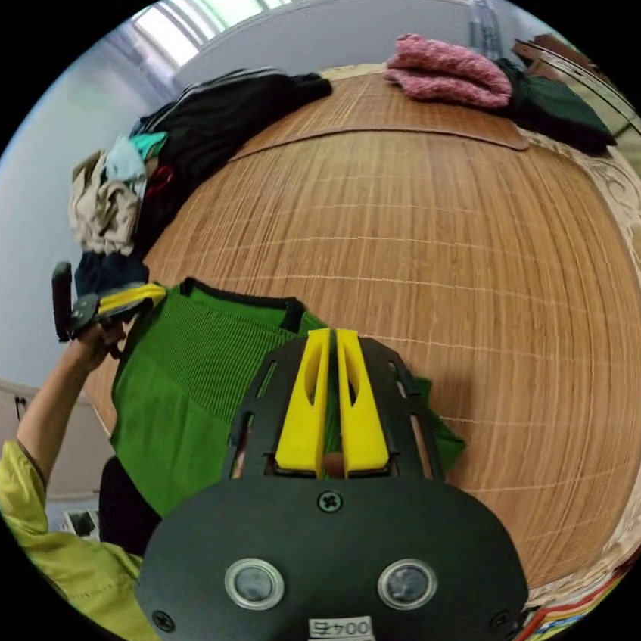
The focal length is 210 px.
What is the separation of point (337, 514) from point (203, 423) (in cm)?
25.3

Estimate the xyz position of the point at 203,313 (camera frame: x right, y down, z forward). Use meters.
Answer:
(-0.178, -0.013, 0.294)

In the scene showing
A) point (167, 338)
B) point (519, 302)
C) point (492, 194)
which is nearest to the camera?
point (519, 302)

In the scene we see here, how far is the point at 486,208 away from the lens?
0.203 m

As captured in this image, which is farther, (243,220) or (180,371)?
(243,220)

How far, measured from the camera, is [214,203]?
0.405 meters

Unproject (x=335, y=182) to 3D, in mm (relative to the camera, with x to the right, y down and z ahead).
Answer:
(20, -215, 290)

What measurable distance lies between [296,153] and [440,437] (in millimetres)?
514

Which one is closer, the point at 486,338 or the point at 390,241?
the point at 486,338

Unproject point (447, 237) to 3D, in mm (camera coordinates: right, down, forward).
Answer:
(146, -101, 210)

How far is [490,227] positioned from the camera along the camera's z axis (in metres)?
0.195

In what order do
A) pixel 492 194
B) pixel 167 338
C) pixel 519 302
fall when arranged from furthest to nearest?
pixel 167 338 → pixel 492 194 → pixel 519 302

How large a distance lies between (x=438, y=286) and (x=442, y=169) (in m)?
0.208

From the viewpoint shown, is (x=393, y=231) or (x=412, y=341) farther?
(x=393, y=231)

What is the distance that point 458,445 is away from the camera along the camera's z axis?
136 mm

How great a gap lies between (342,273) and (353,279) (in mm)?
16

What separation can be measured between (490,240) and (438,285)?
0.098m

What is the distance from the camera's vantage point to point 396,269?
8.60 inches

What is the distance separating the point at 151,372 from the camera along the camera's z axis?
27.8 centimetres

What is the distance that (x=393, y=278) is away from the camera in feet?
0.711

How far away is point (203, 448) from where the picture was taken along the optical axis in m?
0.212

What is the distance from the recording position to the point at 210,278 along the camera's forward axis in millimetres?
322

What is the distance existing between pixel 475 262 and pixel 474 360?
110 millimetres
